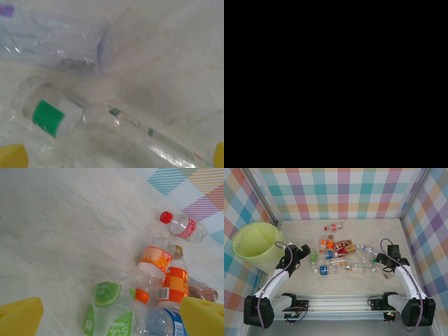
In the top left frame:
Operator: Camera-to-green cap at [48, 118] range?
Robot: 16.2cm
Operator: Guess how far the surface at [221, 55] is from the lens.
Robot: 19.0cm
Operator: What is the distance between the camera and the surface at [189, 85]?
Robot: 19.2cm
Operator: Compute the depth of the surface at [211, 112] in camera coordinates.
Robot: 18.7cm
Operator: Tell me how far into the scene the surface at [65, 64] sits, measured from the camera.
Robot: 21.1cm
